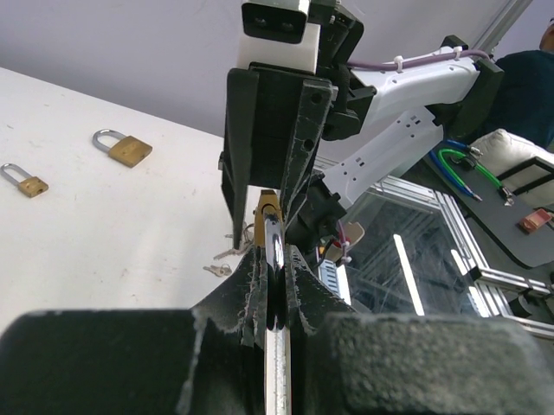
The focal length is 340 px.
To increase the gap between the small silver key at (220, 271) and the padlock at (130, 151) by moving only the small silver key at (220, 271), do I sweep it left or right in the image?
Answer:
right
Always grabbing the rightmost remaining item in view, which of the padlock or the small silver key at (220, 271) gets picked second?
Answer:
the padlock
